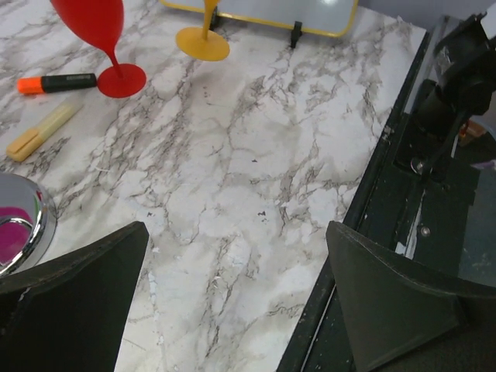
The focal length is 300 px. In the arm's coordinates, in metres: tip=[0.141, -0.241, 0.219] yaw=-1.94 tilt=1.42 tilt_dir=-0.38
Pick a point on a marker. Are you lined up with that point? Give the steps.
Marker: at (57, 83)
Spot straight below the gripper: (232, 307)
Error right in the image ≈ -0.268 m
Error up in the image ≈ 0.307 m
Image right, in the arm's axes = (cos(yaw), sin(yaw)) = (cos(-1.94), sin(-1.94)) = (-0.361, -0.933)
Image up, in the arm's axes = (-sin(yaw), cos(yaw)) = (0.933, -0.361)
Move = error right × image right + error up × image up = -0.268 × (-0.361, -0.933) + 0.307 × (0.933, -0.361) = (0.383, 0.139) m
Goal = tip + move = (0.141, -0.241) + (0.383, 0.139) = (0.524, -0.102) m
Length of the move = √(0.383² + 0.139²) = 0.407 m
Lined up (within 0.02 m)? 0.407 ≥ 0.02, so no
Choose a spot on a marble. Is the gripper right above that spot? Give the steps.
Marble: at (236, 155)
Spot straight below the gripper: (232, 307)
Error right in the image ≈ 0.001 m
Error up in the image ≈ 0.198 m
Image right, in the arm's axes = (cos(yaw), sin(yaw)) = (cos(-1.94), sin(-1.94)) = (-0.361, -0.933)
Image up, in the arm's axes = (-sin(yaw), cos(yaw)) = (0.933, -0.361)
Move = error right × image right + error up × image up = 0.001 × (-0.361, -0.933) + 0.198 × (0.933, -0.361) = (0.184, -0.072) m
Goal = tip + move = (0.141, -0.241) + (0.184, -0.072) = (0.325, -0.313) m
Length of the move = √(0.184² + (-0.072)²) = 0.198 m
Lined up (within 0.02 m)? 0.198 ≥ 0.02, so no
